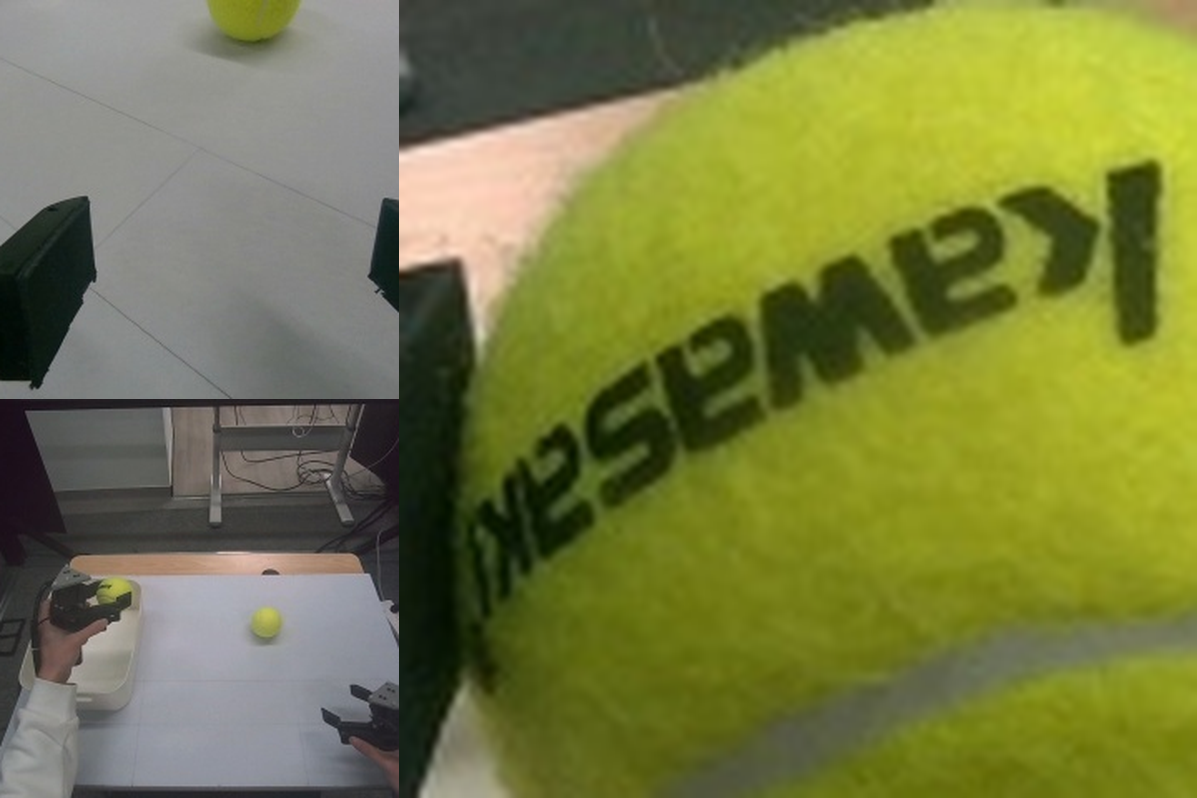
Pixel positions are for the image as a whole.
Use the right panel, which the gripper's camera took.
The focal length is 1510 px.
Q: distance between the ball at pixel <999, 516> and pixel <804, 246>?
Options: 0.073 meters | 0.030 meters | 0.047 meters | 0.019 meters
0.019 meters
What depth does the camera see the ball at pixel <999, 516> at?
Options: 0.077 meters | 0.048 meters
0.077 meters
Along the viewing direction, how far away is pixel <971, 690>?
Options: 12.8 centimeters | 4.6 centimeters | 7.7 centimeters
7.7 centimeters
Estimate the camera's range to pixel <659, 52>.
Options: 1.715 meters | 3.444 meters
1.715 meters
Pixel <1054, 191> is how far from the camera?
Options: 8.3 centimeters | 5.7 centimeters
8.3 centimeters
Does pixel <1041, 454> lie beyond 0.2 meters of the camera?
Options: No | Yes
No
